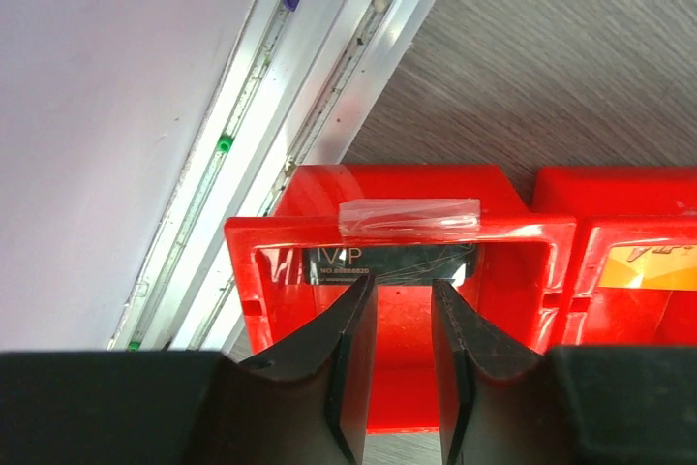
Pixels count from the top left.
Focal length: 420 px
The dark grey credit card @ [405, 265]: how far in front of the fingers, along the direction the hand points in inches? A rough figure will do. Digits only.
2

